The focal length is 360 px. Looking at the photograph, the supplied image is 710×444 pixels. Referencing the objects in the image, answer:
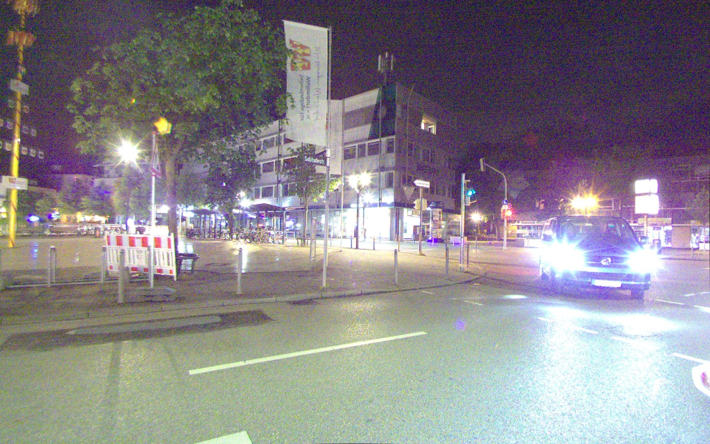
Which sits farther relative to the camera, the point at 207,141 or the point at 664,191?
the point at 664,191

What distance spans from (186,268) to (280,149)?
4255cm

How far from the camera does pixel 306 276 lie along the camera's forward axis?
9926mm

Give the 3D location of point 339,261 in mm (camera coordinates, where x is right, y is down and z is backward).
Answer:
(-677, 1320, -13656)

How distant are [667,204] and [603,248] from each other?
46308mm

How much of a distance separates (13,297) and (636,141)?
48.4 metres

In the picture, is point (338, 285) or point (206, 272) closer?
point (338, 285)

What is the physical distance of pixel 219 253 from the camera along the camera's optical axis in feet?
51.0

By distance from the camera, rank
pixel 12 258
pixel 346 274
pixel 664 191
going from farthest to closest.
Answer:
pixel 664 191, pixel 12 258, pixel 346 274

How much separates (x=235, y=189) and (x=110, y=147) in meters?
21.7

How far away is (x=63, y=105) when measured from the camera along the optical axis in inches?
319

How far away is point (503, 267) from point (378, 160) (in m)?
26.5

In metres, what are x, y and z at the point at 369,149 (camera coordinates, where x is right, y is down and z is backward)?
(1.38, -8.59, -43.26)

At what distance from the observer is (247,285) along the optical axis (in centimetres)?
809

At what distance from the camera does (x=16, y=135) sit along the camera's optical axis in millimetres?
18513

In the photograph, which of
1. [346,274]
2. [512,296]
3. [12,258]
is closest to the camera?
[512,296]

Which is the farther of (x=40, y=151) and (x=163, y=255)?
(x=40, y=151)

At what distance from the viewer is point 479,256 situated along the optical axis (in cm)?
1893

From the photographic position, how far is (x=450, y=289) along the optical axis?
878cm

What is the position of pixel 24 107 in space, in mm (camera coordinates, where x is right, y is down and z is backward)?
(-17405, -5902, -19042)

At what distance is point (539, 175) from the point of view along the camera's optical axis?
45.8 metres

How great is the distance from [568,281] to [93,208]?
71120mm

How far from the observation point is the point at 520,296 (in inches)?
312
